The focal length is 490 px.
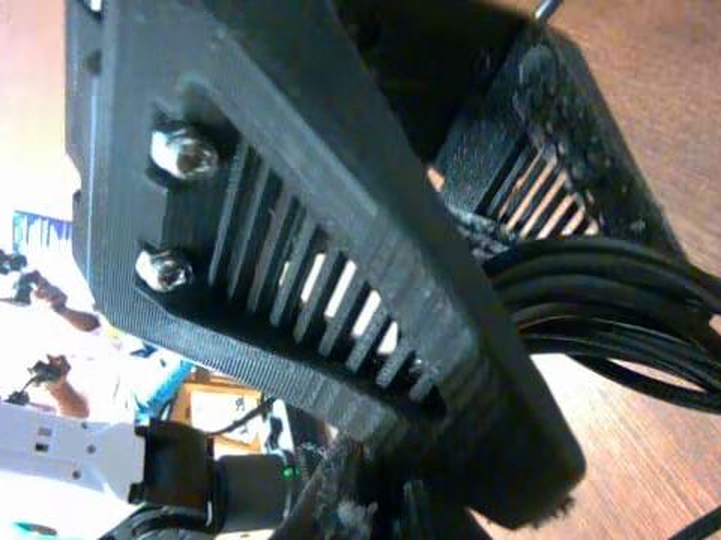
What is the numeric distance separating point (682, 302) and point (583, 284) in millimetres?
20

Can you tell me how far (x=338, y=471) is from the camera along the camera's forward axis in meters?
0.070

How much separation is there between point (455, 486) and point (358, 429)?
16mm

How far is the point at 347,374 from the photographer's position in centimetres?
7.0

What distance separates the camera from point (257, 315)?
7.8cm

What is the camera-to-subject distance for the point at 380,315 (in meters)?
0.065

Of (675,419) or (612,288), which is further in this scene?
(675,419)

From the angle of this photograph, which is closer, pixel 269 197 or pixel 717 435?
pixel 269 197

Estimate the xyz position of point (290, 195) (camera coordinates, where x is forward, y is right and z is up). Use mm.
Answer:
(68, -9, 10)

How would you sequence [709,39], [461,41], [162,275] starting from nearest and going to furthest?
[162,275] < [461,41] < [709,39]

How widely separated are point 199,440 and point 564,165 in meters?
0.382

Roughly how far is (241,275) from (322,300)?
0.050ft

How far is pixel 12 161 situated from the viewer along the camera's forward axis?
219.5 centimetres

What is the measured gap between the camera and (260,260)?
0.076m

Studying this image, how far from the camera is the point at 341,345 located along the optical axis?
7.2cm

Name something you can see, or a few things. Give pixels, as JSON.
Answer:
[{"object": "cords", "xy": [669, 324]}]

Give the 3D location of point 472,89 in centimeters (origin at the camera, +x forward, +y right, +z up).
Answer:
(12.1, 2.8, 4.6)

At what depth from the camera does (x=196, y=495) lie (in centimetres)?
37.1
